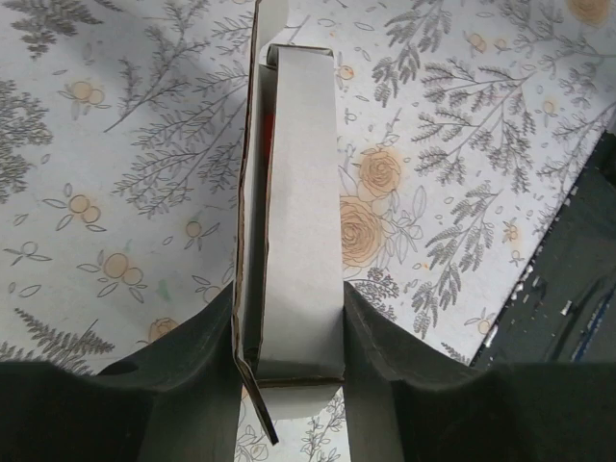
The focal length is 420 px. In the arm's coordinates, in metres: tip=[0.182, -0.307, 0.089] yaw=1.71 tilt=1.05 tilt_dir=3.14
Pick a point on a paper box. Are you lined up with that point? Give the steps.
Paper box: pixel (288, 295)
Where the gripper would land, going straight down: (294, 287)
Offset right in the picture ~ -0.009 m
Offset up in the picture ~ -0.003 m
Picture right, in the arm's axes = (cos(yaw), sin(yaw)) = (cos(1.71), sin(1.71)) = (-0.139, 0.990)
Picture up, in the arm's axes = (-sin(yaw), cos(yaw)) = (-0.990, -0.139)
Move = offset right * picture right + offset up * picture up = -0.009 * (-0.139, 0.990) + (-0.003) * (-0.990, -0.139) = (0.004, -0.008) m
Target = tip + move = (0.182, -0.307) + (0.004, -0.008) = (0.186, -0.315) m
Distance to move = sqrt(0.004**2 + (-0.008)**2) = 0.009 m
Lined up (within 0.02 m)? 0.009 < 0.02, so yes
